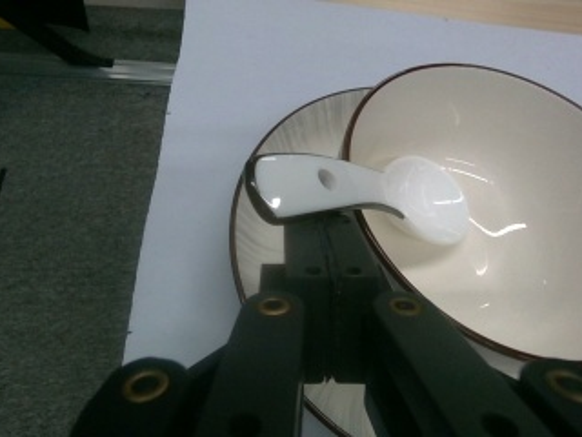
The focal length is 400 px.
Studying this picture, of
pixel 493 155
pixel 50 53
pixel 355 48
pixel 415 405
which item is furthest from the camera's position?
pixel 50 53

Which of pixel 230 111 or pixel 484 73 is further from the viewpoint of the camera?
pixel 230 111

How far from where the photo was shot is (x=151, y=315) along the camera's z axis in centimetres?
16.8

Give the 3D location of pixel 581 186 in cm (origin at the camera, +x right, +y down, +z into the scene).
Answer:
(11.6, -1.3, 16.1)

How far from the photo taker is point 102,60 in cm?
112.5

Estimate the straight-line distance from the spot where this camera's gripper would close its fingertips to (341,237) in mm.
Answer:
20

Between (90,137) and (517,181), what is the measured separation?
1056 millimetres

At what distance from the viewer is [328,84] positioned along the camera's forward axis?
256mm

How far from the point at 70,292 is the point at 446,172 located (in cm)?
83.9

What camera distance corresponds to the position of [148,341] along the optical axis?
16.3cm

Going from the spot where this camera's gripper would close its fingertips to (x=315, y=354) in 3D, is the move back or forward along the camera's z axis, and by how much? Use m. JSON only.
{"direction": "back", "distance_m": 0.033}

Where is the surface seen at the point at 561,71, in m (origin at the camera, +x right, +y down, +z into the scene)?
(0.203, -0.110, 0.301)

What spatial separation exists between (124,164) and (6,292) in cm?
38.5

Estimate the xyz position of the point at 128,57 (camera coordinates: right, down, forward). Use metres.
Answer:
(-0.502, -0.496, 1.194)

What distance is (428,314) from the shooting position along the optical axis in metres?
0.071

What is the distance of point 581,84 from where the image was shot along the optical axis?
0.970ft

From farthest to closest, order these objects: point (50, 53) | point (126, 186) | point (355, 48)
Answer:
point (50, 53) > point (126, 186) > point (355, 48)

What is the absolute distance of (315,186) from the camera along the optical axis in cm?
10.9

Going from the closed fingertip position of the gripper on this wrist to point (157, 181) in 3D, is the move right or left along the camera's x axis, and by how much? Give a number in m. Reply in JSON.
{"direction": "left", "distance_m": 0.076}

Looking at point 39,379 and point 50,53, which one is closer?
point 39,379

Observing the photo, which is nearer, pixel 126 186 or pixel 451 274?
pixel 451 274

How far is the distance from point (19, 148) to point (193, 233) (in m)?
1.018

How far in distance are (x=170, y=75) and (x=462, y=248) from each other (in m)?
1.153

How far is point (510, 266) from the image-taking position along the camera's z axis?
0.186m

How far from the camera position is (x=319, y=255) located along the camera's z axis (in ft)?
0.293

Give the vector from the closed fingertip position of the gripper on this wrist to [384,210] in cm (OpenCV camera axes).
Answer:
(2.7, -1.0, 2.7)

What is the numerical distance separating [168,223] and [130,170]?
2.846 ft
